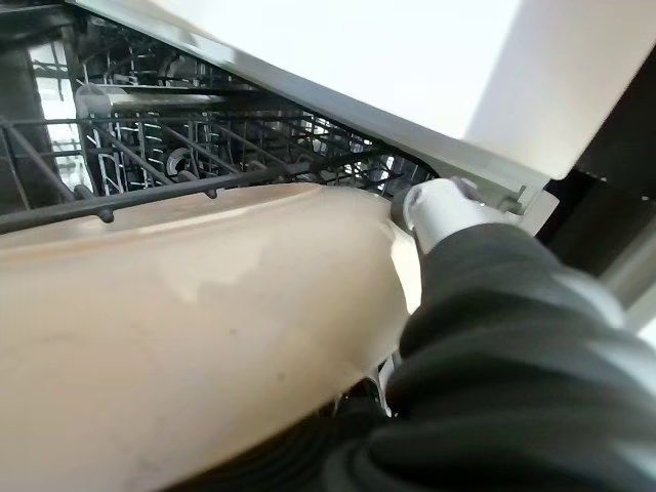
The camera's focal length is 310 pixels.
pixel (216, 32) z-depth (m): 0.153
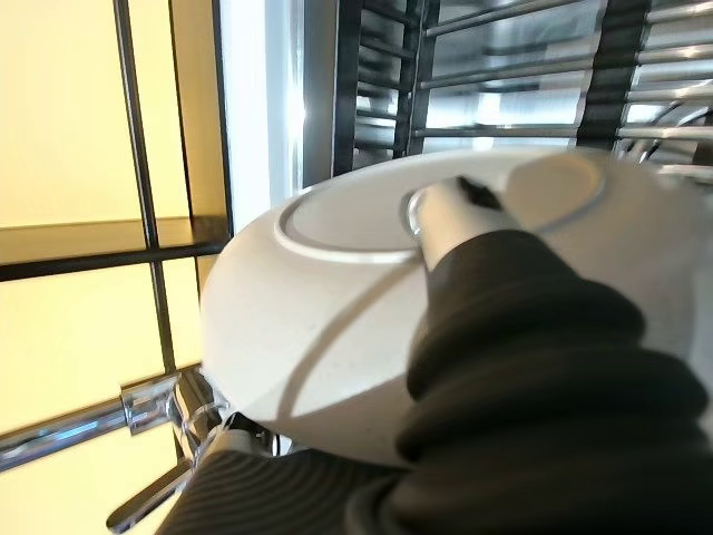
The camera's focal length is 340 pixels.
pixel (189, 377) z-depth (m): 0.280
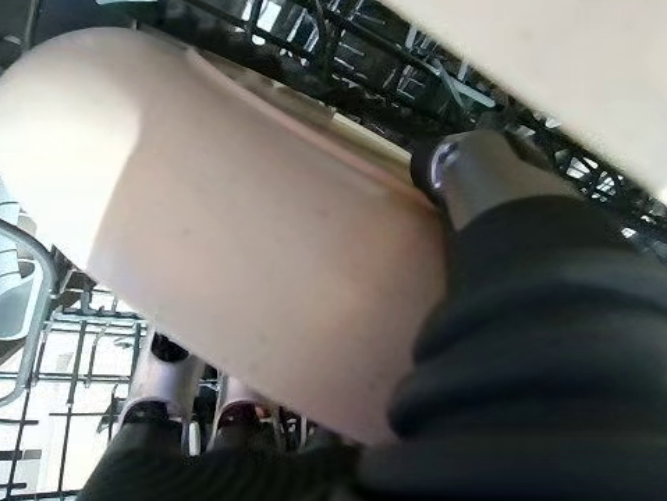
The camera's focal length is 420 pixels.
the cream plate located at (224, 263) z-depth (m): 0.078
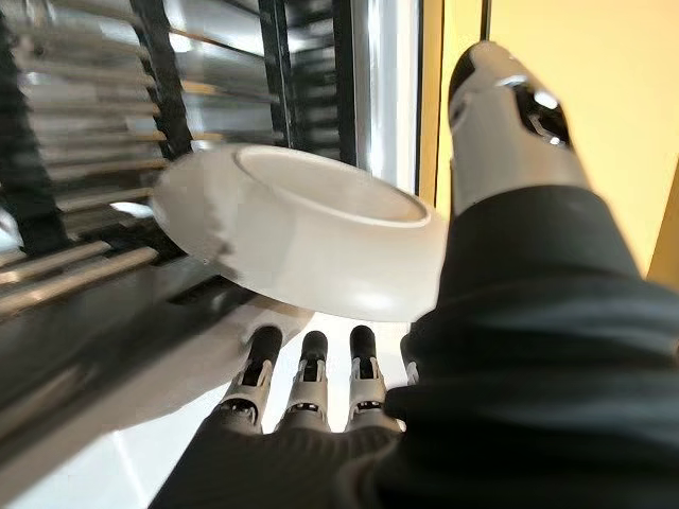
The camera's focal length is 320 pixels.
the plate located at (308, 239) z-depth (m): 0.131
